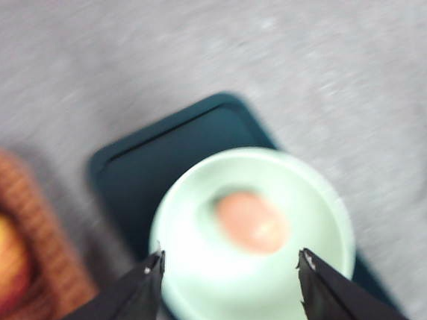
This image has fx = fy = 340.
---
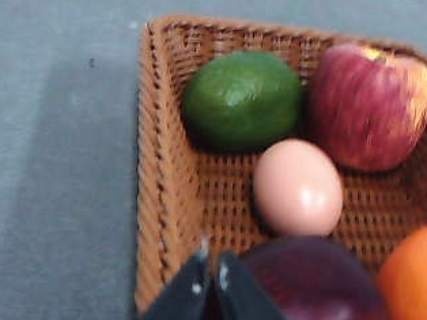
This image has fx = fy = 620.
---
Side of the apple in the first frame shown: left.
